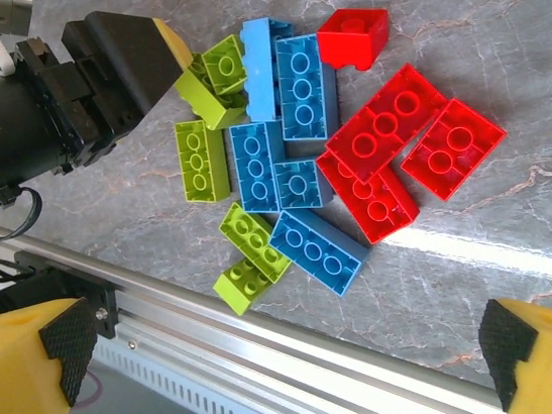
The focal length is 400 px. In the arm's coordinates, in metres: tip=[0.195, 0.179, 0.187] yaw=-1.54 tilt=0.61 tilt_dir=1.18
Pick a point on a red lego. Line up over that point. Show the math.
Red lego: at (460, 138)
Going straight down, the gripper lands at: (432, 181)
Offset right in the picture ~ 0.013 m
Offset up in the picture ~ 0.025 m
Picture right, in the arm's axes = (cos(yaw), sin(yaw)) = (cos(-1.54), sin(-1.54)) = (0.031, -1.000)
Picture up, in the arm's axes = (-sin(yaw), cos(yaw)) = (1.000, 0.031)
Move = offset right * picture right + offset up * picture up = 0.013 * (0.031, -1.000) + 0.025 * (1.000, 0.031) = (0.025, -0.012) m
Target = tip + move = (0.195, 0.179) + (0.025, -0.012) = (0.220, 0.167) m
Length of the move = sqrt(0.025**2 + (-0.012)**2) = 0.028 m
Lined up already (within 0.02 m)? 0.028 >= 0.02, so no
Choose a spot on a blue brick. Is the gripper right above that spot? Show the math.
Blue brick: at (313, 244)
Going straight down, the gripper lands at: (432, 181)
Offset right in the picture ~ -0.073 m
Offset up in the picture ~ -0.053 m
Picture right, in the arm's axes = (cos(yaw), sin(yaw)) = (cos(-1.54), sin(-1.54)) = (0.031, -1.000)
Picture up, in the arm's axes = (-sin(yaw), cos(yaw)) = (1.000, 0.031)
Move = offset right * picture right + offset up * picture up = -0.073 * (0.031, -1.000) + (-0.053) * (1.000, 0.031) = (-0.055, 0.071) m
Target = tip + move = (0.195, 0.179) + (-0.055, 0.071) = (0.140, 0.250) m
Length of the move = sqrt((-0.055)**2 + 0.071**2) = 0.090 m
Lined up (within 0.02 m)? 0.090 >= 0.02, so no
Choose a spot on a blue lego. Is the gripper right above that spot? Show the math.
Blue lego: at (258, 32)
Going straight down, the gripper lands at: (432, 181)
Offset right in the picture ~ -0.106 m
Offset up in the picture ~ 0.084 m
Picture right, in the arm's axes = (cos(yaw), sin(yaw)) = (cos(-1.54), sin(-1.54)) = (0.031, -1.000)
Picture up, in the arm's axes = (-sin(yaw), cos(yaw)) = (1.000, 0.031)
Move = offset right * picture right + offset up * picture up = -0.106 * (0.031, -1.000) + 0.084 * (1.000, 0.031) = (0.081, 0.109) m
Target = tip + move = (0.195, 0.179) + (0.081, 0.109) = (0.276, 0.288) m
Length of the move = sqrt(0.081**2 + 0.109**2) = 0.136 m
Lined up (within 0.02 m)? 0.136 >= 0.02, so no
